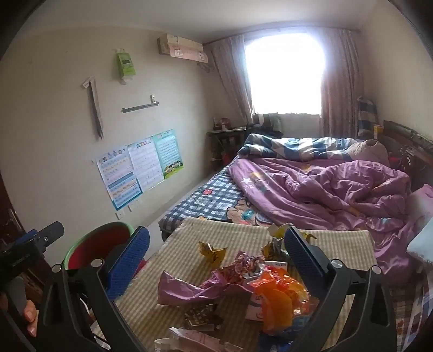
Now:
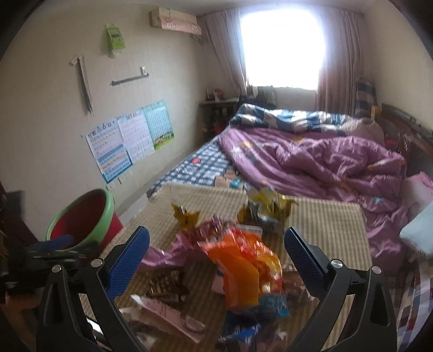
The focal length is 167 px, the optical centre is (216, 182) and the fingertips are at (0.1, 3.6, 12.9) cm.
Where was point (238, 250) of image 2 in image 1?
[275, 284]
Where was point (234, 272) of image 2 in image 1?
[272, 302]
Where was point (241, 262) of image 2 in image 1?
[278, 293]
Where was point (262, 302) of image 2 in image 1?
[294, 323]
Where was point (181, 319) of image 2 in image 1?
[220, 345]
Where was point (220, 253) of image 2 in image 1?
[262, 288]
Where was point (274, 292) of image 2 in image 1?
[303, 314]
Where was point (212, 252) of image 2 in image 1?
[257, 288]
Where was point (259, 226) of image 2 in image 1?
[284, 260]
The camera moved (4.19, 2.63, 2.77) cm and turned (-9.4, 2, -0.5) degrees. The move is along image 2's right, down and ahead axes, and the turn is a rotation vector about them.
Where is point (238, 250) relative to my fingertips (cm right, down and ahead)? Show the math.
In image 1: (275, 284)
Lens distortion: too large to triangulate
Depth by eye ≈ 15.9 cm
Right of the camera ≈ 2.2 cm
Down from the camera ≈ 6.9 cm
From the fingertips = (right, down, depth) - fingertips = (2.2, 6.9, 15.9) - (0.1, 3.6, 12.9) = (2.1, 3.3, 3.0) cm
If I closed now, would that point be between the fingertips? no
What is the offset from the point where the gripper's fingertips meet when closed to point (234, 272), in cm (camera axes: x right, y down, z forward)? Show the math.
In image 1: (272, 302)
Lens distortion: too large to triangulate
Depth by eye ≈ 14.4 cm
Right of the camera ≈ 1.7 cm
Down from the camera ≈ 8.7 cm
From the fingertips = (right, down, depth) - fingertips = (1.7, 8.7, 14.4) - (0.1, 3.6, 12.9) = (1.6, 5.1, 1.5) cm
If I closed now, would that point be between the fingertips? no
